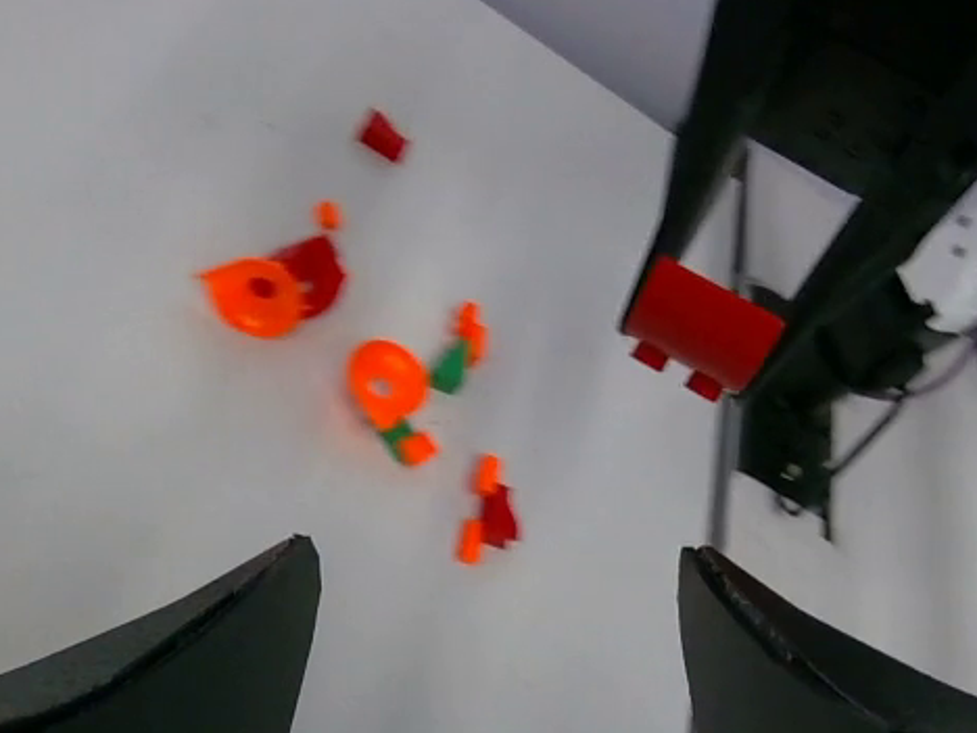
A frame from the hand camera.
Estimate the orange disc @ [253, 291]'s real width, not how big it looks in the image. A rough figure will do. 45 mm
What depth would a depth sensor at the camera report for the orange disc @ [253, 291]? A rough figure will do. 440 mm
